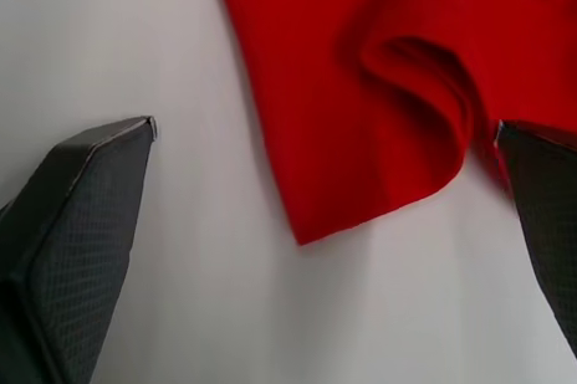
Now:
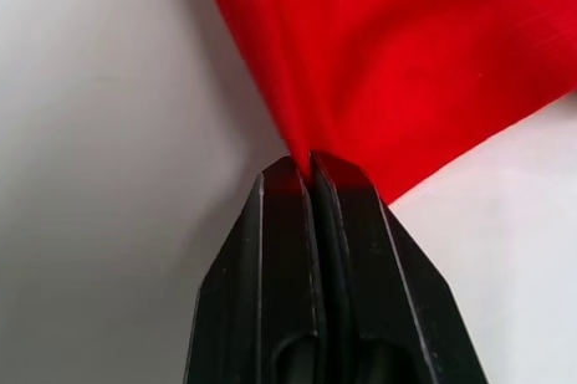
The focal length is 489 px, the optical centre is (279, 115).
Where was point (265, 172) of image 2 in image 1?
on the gripper
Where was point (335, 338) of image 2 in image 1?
on the gripper
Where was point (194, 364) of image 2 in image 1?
on the gripper
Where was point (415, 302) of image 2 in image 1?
on the gripper
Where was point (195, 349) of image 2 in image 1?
on the gripper
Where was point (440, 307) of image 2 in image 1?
on the gripper
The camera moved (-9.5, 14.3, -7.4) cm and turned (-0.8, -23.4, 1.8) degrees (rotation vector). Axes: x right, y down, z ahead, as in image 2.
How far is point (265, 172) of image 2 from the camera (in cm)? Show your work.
Match in image 1: it moves with the camera, so can't triangulate
Estimated depth ≈ 8.3 cm
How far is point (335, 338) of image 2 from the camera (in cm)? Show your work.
Match in image 1: it moves with the camera, so can't triangulate
Estimated depth ≈ 6.1 cm
